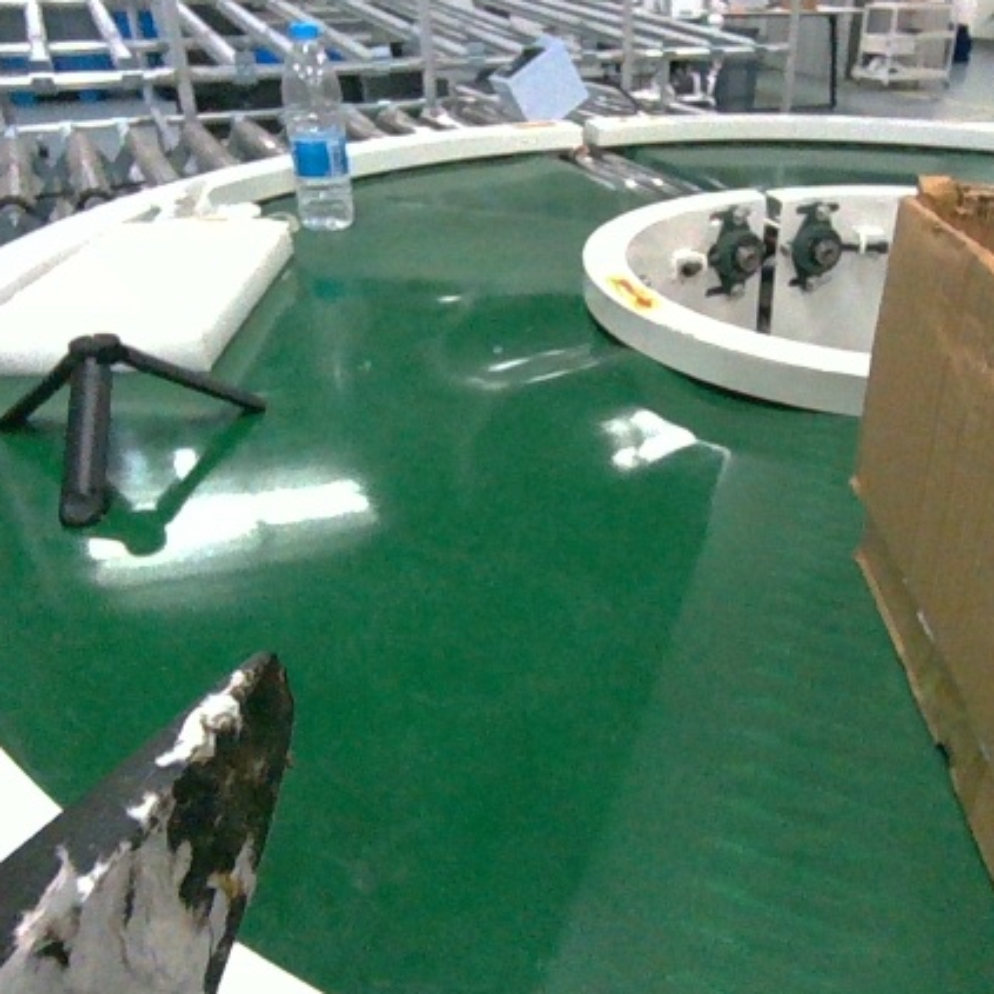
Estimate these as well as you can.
Operator: To grab the belt @ (494, 586), do I steer left or right? Tell me briefly.
Robot: Looks like left.
Operator: How far away along the pointing direction is the belt @ (494, 586) from the gripper fingertips? Tell me briefly.
Robot: Approximately 325 mm.
